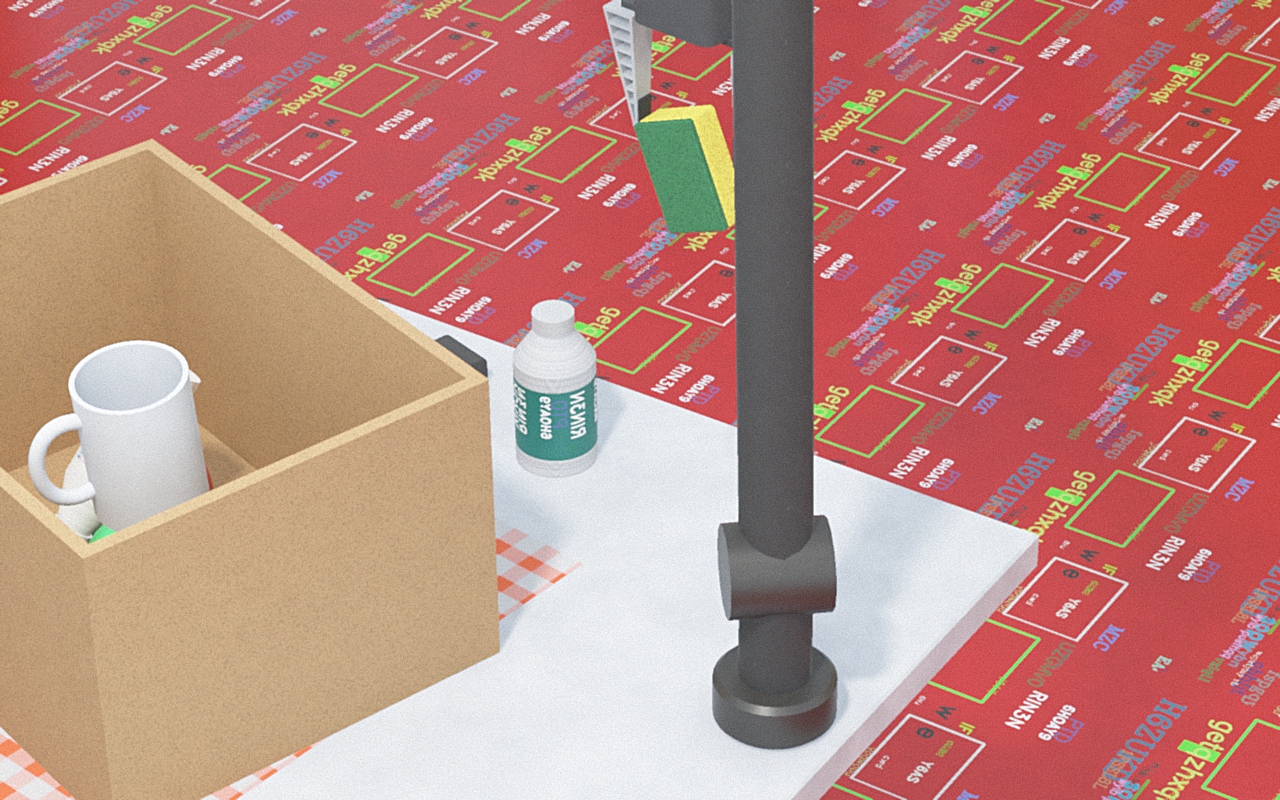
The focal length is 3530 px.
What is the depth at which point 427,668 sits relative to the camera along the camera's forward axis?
233.0 centimetres

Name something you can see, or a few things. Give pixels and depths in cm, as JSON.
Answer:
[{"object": "sponge", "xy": [689, 168], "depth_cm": 251.1}]

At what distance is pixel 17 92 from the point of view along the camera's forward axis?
4.295m

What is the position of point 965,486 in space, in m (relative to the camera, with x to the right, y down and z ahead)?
(0.331, 0.088, 3.590)

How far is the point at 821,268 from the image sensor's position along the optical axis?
394.1 cm

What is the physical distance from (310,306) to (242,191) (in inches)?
68.31

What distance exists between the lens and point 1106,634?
3386 millimetres

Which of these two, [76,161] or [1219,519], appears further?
[76,161]

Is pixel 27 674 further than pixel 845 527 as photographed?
No

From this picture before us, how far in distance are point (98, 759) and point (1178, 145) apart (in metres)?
2.256

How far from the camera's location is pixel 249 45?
4388 mm

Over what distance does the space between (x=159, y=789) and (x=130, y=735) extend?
54mm

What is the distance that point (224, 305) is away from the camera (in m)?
2.488

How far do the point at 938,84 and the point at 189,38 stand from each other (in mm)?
934

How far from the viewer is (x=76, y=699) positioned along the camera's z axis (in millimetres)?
2184

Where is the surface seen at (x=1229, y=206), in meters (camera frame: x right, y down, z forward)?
(0.675, -0.222, 4.043)

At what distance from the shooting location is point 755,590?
2217 mm

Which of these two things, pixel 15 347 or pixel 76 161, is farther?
pixel 76 161
